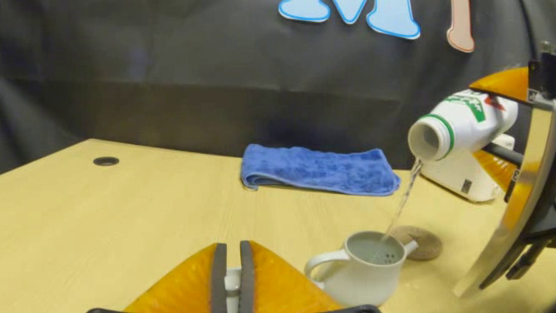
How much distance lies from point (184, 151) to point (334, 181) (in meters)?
0.387

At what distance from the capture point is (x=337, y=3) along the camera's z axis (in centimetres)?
55.2

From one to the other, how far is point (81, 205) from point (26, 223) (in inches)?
4.02

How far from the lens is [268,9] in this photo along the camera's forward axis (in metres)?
0.545

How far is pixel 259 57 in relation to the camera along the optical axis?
581 mm

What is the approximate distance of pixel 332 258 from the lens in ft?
0.723

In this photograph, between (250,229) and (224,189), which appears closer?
(250,229)

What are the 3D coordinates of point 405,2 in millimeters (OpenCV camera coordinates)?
(387, -455, 553)

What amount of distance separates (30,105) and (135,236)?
2.062 ft

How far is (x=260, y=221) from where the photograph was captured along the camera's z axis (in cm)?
38.7

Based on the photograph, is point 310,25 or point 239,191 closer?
point 239,191

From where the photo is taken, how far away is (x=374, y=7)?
556 millimetres

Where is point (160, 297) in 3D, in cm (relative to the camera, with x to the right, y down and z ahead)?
(-4.1, 6.5, 8.2)

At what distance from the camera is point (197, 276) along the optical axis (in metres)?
0.104

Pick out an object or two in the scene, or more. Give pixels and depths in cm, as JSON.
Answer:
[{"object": "folded blue towel", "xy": [319, 171], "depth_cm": 56.6}, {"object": "pale wood-grain table", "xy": [61, 225], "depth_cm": 25.3}]

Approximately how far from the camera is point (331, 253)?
0.743ft

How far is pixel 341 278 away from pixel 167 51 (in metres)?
0.620
